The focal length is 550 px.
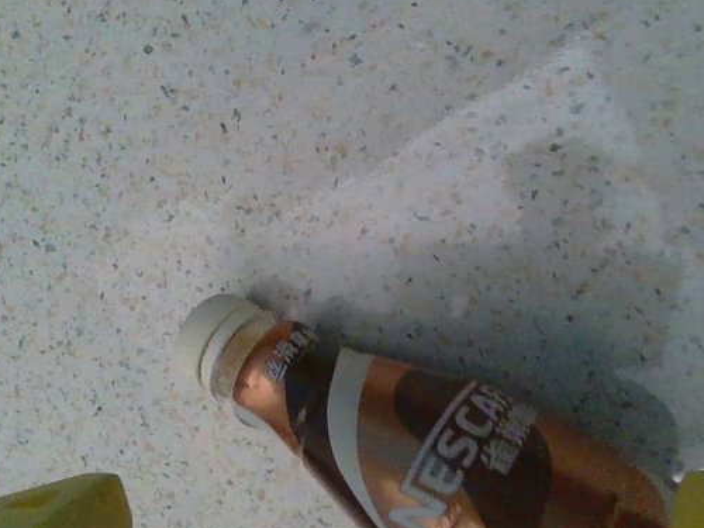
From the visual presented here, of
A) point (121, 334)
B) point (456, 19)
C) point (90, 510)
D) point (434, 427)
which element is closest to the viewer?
point (90, 510)

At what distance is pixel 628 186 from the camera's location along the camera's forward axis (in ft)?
0.510

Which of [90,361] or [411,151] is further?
[90,361]

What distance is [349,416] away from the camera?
0.146 metres

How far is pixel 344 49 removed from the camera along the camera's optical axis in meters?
0.178

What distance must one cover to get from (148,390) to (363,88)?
5.71 inches

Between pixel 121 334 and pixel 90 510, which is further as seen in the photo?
pixel 121 334

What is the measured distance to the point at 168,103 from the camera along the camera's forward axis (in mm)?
203

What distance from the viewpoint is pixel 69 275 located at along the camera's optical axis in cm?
23.0

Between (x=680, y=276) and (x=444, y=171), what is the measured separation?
0.077 m

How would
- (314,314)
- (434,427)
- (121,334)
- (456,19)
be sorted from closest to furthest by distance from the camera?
(434,427) → (456,19) → (314,314) → (121,334)

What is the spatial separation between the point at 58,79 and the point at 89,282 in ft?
0.253

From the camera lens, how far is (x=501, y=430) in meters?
0.135

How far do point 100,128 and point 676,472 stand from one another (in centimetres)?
23.2

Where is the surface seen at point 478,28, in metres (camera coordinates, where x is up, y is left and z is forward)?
(0.069, -0.037, 0.164)

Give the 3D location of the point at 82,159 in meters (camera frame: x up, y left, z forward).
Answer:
(0.039, 0.102, 0.219)

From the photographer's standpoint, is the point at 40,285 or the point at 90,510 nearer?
the point at 90,510

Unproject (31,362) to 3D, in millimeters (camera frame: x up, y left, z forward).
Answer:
(-43, 138, 244)

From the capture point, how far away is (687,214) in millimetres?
151

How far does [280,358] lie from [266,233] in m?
0.052

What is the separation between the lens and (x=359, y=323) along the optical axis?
19.0 cm

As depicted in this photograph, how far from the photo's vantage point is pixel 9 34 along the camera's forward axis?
221 mm

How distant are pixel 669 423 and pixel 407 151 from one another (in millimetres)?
117
